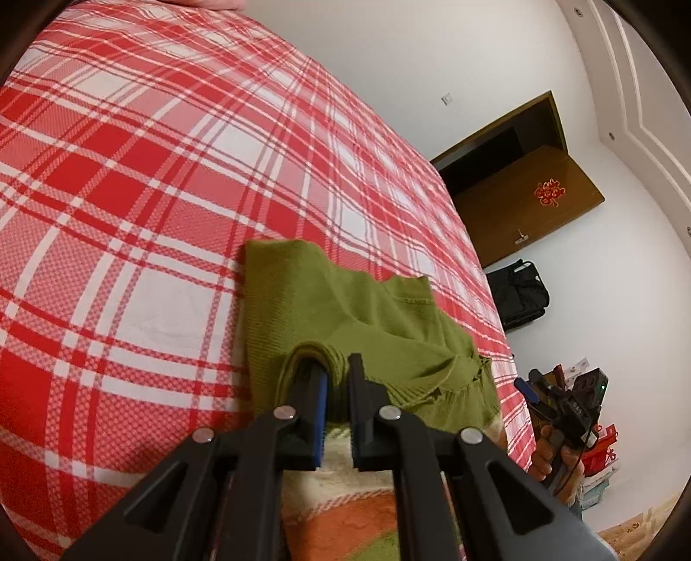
Input: Which is nearest the camera out of the surface at (x=252, y=439) and the surface at (x=520, y=400)?
Output: the surface at (x=252, y=439)
Input: Which is nearest the camera out of the surface at (x=387, y=410) and the surface at (x=394, y=137)?
Output: the surface at (x=387, y=410)
Input: Which is nearest the camera out of the surface at (x=283, y=158) and the surface at (x=371, y=453)?
Output: the surface at (x=371, y=453)
Input: Distance, the surface at (x=360, y=218) to the surface at (x=387, y=410)?
Output: 10.8 in
Input: What depth does the camera see the surface at (x=360, y=218) at?
Output: 12.7 in
Input: Straight-line distance, the surface at (x=283, y=158) to the surface at (x=394, y=137)?
Output: 33.3 in
Input: How far is the surface at (x=520, y=400) to the surface at (x=371, y=453)?
Output: 32.7 in
